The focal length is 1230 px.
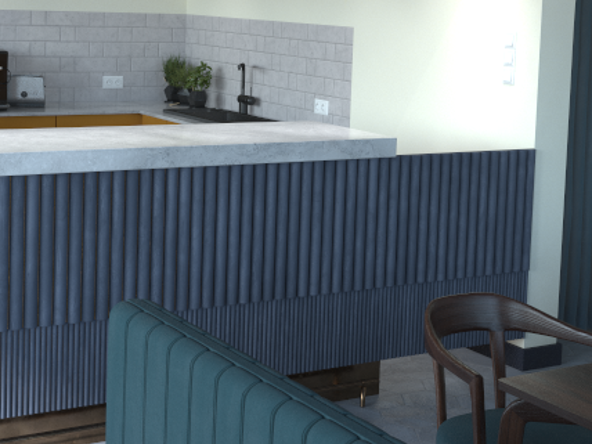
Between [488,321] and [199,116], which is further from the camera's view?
[199,116]

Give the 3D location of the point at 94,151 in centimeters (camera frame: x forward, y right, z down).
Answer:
(436, -72, -25)

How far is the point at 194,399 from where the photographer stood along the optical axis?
2.52m

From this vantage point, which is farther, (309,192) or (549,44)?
(549,44)

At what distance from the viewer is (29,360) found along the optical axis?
443cm

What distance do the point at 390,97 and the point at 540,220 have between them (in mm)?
1214

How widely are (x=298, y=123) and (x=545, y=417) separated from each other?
8.62ft

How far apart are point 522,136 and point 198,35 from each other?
10.9ft

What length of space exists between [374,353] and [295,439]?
10.0 feet

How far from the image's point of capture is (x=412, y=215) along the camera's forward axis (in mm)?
5184

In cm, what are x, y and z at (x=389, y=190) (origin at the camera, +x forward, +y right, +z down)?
(511, 39, -13)

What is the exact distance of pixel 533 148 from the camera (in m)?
5.50

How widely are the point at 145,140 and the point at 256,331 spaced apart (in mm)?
878

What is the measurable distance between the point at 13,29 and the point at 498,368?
5.02m

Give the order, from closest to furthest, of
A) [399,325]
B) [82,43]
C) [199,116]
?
[399,325] < [199,116] < [82,43]

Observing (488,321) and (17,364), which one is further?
(17,364)

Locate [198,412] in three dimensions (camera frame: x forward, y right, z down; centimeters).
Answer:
(251, -19, 38)

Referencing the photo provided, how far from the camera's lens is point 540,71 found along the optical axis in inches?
214

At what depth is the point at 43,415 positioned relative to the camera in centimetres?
451

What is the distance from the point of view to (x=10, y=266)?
14.2 feet

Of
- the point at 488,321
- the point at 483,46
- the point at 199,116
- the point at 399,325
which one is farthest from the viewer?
the point at 199,116

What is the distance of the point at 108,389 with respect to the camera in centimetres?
292

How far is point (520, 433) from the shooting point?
306cm
